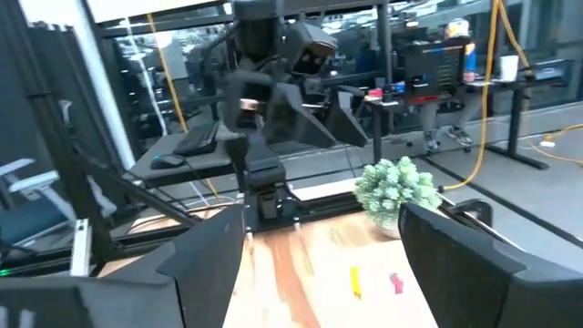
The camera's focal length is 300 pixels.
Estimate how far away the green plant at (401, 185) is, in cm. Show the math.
Actual span ≈ 14.1 cm
Opposite edges: (359, 201), (432, 175)
Apparent span = √((432 − 359)² + (201 − 175)²) = 77 px
Distance from the camera = focal length × actual span / apparent span = 300 × 14.1 / 77 = 54.9 cm
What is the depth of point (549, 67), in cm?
241.5
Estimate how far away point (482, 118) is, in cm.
343.7
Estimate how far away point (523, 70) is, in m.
2.49
